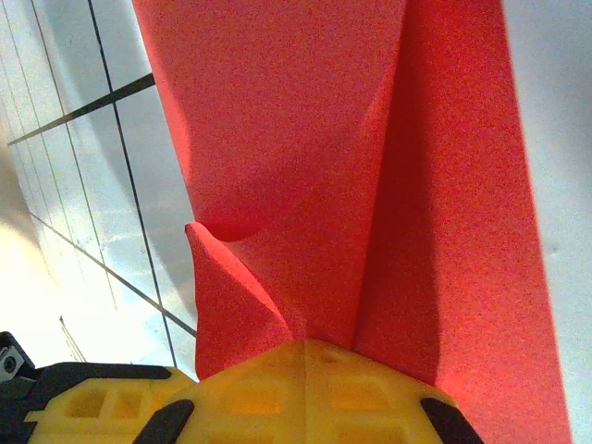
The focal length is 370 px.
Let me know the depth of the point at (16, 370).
137 millimeters.
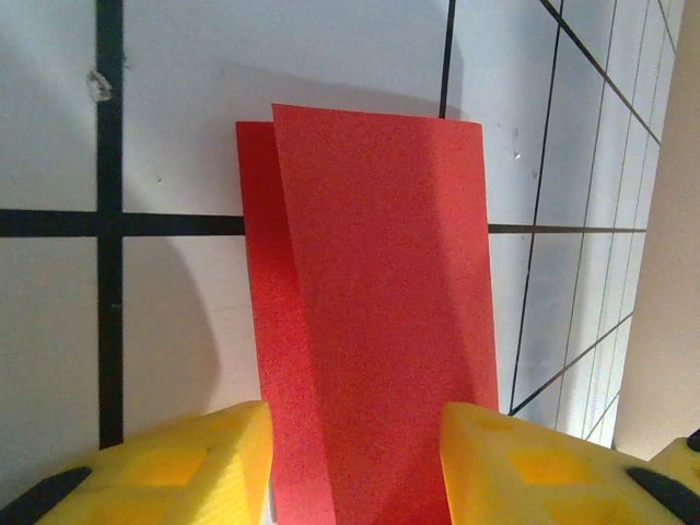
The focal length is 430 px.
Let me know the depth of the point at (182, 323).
82 millimeters.
